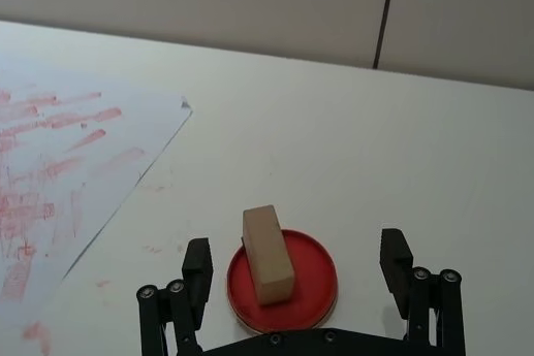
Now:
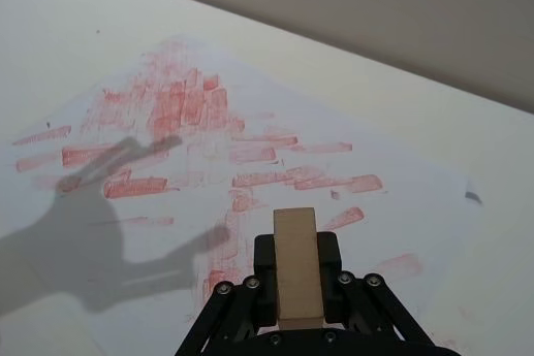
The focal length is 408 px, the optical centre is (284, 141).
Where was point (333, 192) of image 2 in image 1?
[82, 124]
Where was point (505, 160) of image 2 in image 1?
[212, 80]
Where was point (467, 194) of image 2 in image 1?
[182, 105]
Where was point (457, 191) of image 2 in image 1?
[176, 104]
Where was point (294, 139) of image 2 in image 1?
[53, 98]
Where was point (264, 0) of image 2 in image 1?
[25, 3]
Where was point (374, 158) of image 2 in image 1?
[117, 97]
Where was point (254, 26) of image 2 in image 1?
[21, 26]
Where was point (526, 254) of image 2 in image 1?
[218, 129]
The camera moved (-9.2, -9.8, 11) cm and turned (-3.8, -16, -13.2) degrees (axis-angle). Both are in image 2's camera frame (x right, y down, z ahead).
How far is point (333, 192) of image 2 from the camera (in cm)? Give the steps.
In image 1: (82, 124)
Lens distortion: small
Corrected for the turn = (82, 124) rotated by (3.8, 16, 13.2) degrees = (219, 70)
Shift in y = 70 - 192 = -122 px
Pixels from centre = 70 - 141 = -71 px
Depth = (focal length * move down - pixels from centre * move ahead) / shift = (408 * (-9.8) - (-71) * 11) / (-122) = (-3998.4 - (-781)) / (-122) = -3217.4 / (-122) = 26.4 cm
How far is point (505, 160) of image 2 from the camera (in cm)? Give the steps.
In image 1: (212, 80)
Lens distortion: small
Corrected for the turn = (212, 80) rotated by (3.8, 16, 13.2) degrees = (345, 51)
Shift in x = 345 - 505 = -160 px
Pixels from centre = 345 - 284 = 61 px
Depth = (focal length * move right - pixels from centre * move ahead) / shift = (408 * (-9.2) - 61 * 11) / (-160) = (-3753.6 - 671) / (-160) = -4424.6 / (-160) = 27.7 cm
